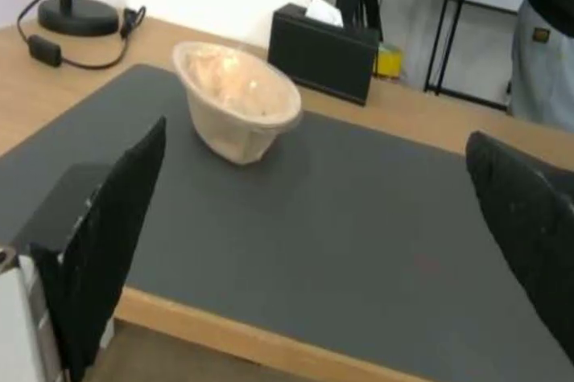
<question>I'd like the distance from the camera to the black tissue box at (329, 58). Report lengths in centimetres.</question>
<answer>Its depth is about 72.3 cm.</answer>
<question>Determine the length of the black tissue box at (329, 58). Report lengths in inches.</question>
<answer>Roughly 7.7 in.</answer>
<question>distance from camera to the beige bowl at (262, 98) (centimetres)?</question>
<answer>The camera is 53.7 cm from the beige bowl at (262, 98).</answer>
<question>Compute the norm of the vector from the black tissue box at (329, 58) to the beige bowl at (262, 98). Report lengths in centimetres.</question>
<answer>Looks like 23.1 cm.</answer>
